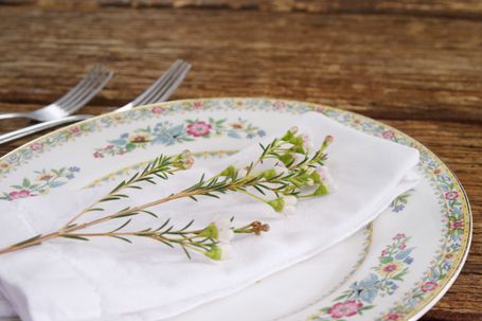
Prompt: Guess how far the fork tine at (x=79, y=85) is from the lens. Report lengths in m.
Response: 0.665

